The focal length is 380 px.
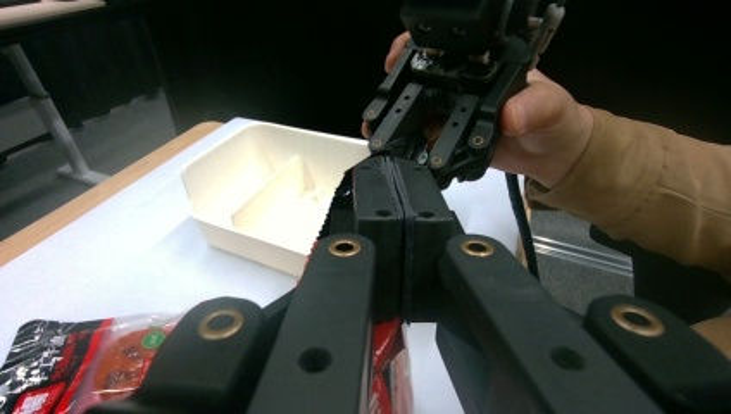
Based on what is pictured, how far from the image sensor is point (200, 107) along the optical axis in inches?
60.80

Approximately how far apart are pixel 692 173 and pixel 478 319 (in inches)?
11.58

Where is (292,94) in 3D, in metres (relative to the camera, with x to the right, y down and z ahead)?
(-0.277, -0.428, 1.412)

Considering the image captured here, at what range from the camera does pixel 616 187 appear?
0.268m

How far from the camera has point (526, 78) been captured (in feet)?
0.654

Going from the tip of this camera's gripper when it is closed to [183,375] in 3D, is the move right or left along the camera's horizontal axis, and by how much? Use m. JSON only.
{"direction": "left", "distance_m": 0.029}

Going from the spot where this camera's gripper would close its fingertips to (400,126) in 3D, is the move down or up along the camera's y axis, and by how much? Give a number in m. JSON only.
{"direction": "up", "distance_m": 0.041}

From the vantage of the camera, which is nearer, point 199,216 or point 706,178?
point 706,178

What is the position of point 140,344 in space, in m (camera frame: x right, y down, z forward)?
(-0.181, 0.110, 0.300)

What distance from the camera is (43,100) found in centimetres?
146.7

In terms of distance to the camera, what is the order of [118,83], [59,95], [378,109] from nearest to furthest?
[378,109]
[59,95]
[118,83]

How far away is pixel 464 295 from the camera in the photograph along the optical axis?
0.225ft

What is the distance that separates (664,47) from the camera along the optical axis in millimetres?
783

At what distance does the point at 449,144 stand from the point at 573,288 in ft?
4.131

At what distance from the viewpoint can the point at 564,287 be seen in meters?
1.232

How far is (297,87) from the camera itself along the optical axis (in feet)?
4.554

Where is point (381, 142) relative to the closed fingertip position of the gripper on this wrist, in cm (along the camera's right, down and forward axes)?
(0.4, -3.2, 10.2)

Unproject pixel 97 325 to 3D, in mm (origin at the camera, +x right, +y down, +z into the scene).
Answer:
(-238, 105, 330)

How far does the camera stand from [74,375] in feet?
0.941

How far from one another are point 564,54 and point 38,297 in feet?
3.349

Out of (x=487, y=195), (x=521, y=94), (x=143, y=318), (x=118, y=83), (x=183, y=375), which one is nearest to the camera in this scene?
(x=183, y=375)

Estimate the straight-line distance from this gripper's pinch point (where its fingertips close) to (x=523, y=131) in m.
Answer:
0.116

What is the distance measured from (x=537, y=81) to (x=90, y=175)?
1987mm

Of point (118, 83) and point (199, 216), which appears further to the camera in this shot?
point (118, 83)

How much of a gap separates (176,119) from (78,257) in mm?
1263

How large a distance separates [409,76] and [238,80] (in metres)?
1.428

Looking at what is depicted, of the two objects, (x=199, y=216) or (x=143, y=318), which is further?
(x=199, y=216)
